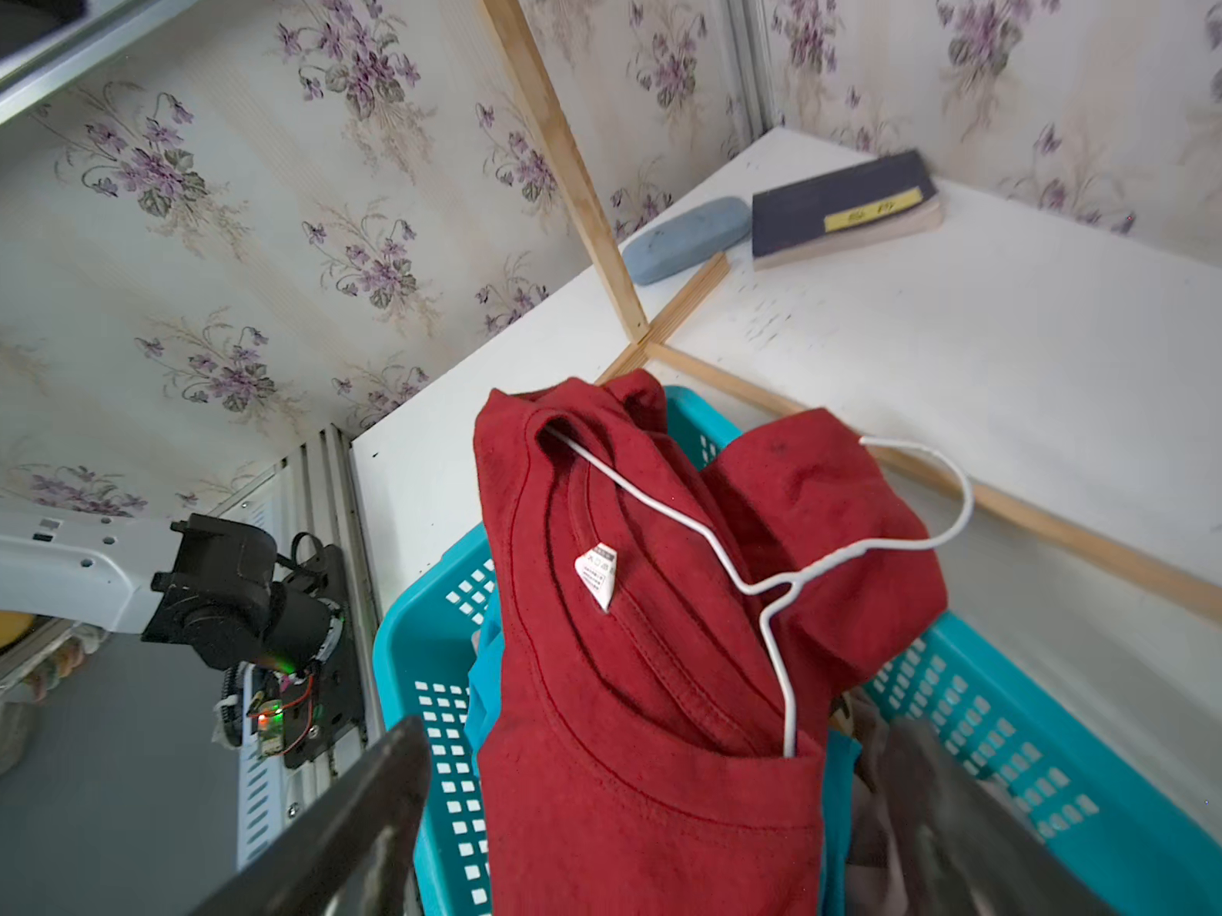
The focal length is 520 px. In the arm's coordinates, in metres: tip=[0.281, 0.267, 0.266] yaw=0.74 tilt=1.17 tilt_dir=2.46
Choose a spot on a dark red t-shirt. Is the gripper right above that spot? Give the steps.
Dark red t-shirt: pixel (651, 808)
Going straight down, the gripper lands at: (750, 813)
Error right in the image: about -0.031 m
Error up in the image: about 0.001 m
Image right, in the arm's axes = (cos(yaw), sin(yaw)) = (cos(0.74), sin(0.74)) = (0.738, 0.674)
Image up, in the arm's axes = (-sin(yaw), cos(yaw)) = (-0.674, 0.738)
Move = error right * image right + error up * image up = -0.031 * (0.738, 0.674) + 0.001 * (-0.674, 0.738) = (-0.024, -0.020) m
Goal = tip + move = (0.281, 0.267) + (-0.024, -0.020) = (0.257, 0.247) m
Length of the move = sqrt((-0.024)^2 + (-0.020)^2) = 0.031 m
Lined up (within 0.02 m)? 0.031 >= 0.02, so no
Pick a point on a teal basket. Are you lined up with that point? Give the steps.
Teal basket: pixel (1133, 847)
Going straight down, the gripper lands at: (750, 813)
Error right in the image: about 0.125 m
Error up in the image: about -0.006 m
Image right, in the arm's axes = (cos(yaw), sin(yaw)) = (cos(0.74), sin(0.74)) = (0.738, 0.674)
Image up, in the arm's axes = (-sin(yaw), cos(yaw)) = (-0.674, 0.738)
Move = error right * image right + error up * image up = 0.125 * (0.738, 0.674) + (-0.006) * (-0.674, 0.738) = (0.096, 0.080) m
Goal = tip + move = (0.281, 0.267) + (0.096, 0.080) = (0.377, 0.347) m
Length of the move = sqrt(0.096^2 + 0.080^2) = 0.125 m
Lined up (within 0.02 m)? 0.125 >= 0.02, so no
